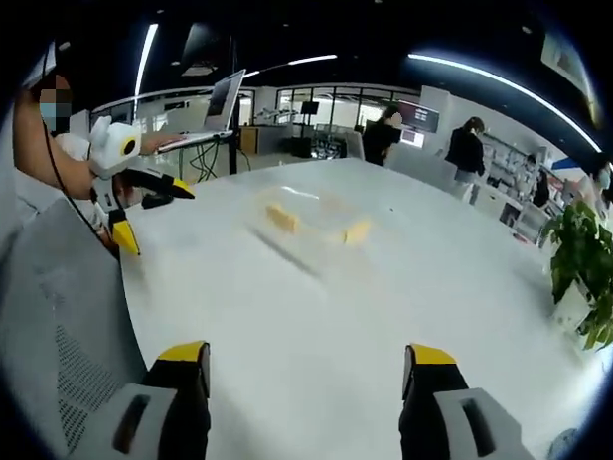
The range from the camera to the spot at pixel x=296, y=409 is 130 mm.
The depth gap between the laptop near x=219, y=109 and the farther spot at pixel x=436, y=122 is 1674 mm.
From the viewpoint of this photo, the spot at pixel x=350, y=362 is 175 mm away.
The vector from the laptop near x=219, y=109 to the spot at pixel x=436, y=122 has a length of 3011 mm.
